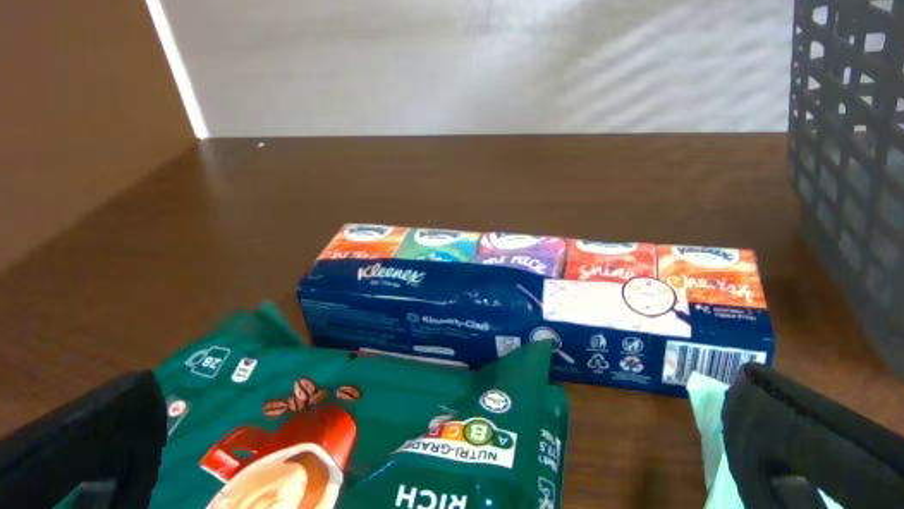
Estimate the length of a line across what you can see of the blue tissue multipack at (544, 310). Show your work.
Real size: about 26.6 cm
Opposite edges: (297, 294), (770, 326)
Size in the image = sqrt((770 - 297)^2 + (326 - 294)^2) = 474 px
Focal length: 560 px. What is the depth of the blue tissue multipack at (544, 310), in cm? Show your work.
Depth = focal length * real size / size in the image = 560 * 26.6 / 474 = 31.4 cm
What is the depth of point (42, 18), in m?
0.557
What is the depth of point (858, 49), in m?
0.278
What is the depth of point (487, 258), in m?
0.333
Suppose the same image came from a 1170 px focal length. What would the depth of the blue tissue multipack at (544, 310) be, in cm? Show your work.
Depth = focal length * real size / size in the image = 1170 * 26.6 / 474 = 65.7 cm
